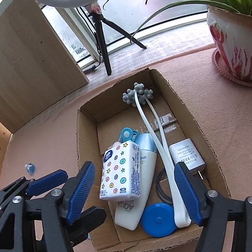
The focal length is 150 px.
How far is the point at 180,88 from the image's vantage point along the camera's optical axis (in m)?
0.269

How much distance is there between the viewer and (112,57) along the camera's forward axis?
473 millimetres

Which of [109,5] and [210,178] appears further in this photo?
[109,5]

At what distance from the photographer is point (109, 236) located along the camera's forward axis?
0.531 ft

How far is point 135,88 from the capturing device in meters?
0.240

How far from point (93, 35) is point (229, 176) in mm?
530

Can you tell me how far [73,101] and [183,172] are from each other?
39.0 cm

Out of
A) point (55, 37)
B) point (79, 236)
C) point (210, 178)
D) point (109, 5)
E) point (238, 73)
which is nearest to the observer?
point (79, 236)

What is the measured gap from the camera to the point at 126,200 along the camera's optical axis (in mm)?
173

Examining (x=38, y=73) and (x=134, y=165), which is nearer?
(x=134, y=165)

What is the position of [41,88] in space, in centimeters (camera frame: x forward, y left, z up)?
(44.3, 30.5, 13.2)

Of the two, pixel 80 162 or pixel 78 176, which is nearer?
pixel 78 176

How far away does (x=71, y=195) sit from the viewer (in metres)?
0.073

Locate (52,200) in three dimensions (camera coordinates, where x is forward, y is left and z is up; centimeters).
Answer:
(6.7, 4.2, -4.2)

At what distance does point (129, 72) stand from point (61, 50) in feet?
0.717

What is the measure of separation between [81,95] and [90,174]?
0.341 meters

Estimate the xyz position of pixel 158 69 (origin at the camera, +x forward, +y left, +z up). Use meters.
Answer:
(0.324, -0.078, 0.135)

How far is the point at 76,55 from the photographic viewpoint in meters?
0.511

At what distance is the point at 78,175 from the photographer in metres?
0.094

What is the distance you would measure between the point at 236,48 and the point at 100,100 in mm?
258

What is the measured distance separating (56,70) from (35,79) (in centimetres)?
9.7

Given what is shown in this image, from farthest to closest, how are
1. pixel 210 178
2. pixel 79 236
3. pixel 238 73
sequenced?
pixel 238 73
pixel 210 178
pixel 79 236

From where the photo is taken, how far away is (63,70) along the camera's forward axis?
405 millimetres
